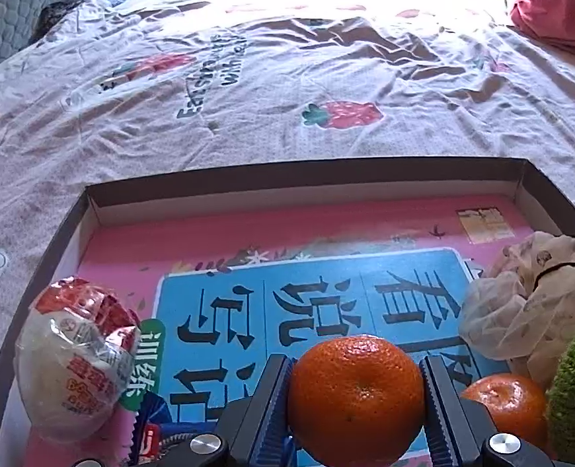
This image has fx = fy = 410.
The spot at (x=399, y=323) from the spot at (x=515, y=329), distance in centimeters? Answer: 6.1
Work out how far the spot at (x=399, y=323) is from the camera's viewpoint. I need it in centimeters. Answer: 18.5
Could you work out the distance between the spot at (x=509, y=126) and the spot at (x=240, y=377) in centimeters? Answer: 34.3
